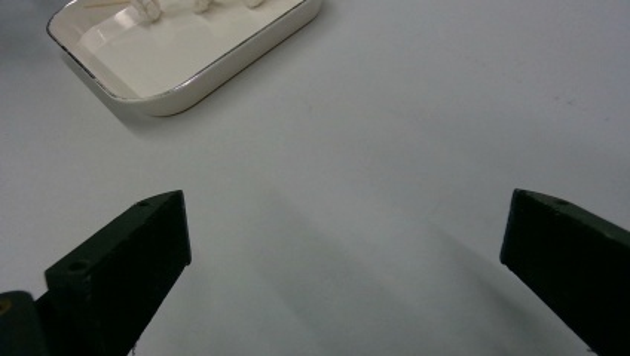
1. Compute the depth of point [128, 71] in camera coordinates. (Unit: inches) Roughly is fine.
8
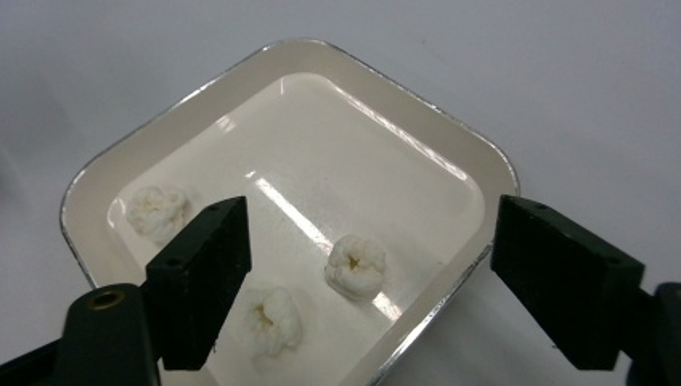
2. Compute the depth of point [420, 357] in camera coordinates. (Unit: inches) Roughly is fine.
5
